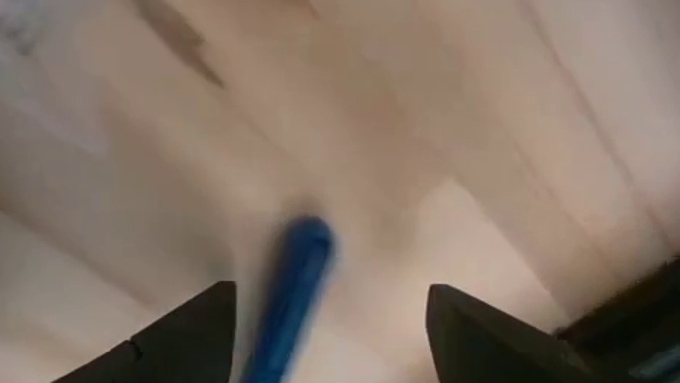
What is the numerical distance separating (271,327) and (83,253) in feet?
0.154

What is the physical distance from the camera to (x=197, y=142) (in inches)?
3.75

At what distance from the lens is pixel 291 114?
97 millimetres

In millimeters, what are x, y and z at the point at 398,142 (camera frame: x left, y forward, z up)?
(-12, 106, 10)

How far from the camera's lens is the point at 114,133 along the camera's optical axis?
0.297 feet

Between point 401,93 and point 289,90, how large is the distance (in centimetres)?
2.3

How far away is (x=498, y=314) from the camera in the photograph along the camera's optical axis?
3.48 inches

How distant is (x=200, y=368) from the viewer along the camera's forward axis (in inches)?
2.95

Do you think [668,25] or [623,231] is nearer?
[668,25]

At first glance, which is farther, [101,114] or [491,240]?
[491,240]

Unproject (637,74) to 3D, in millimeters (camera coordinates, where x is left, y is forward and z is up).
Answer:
(-64, 111, 25)

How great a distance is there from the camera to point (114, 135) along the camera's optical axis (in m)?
0.091

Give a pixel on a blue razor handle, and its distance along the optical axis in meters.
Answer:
[278,337], 0.115 meters

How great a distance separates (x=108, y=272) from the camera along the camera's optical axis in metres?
0.104

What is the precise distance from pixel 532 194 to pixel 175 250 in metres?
0.086

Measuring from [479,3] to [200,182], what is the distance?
0.065 m

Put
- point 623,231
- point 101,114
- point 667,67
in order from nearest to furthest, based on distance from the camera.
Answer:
1. point 101,114
2. point 667,67
3. point 623,231

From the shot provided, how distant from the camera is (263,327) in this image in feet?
0.387
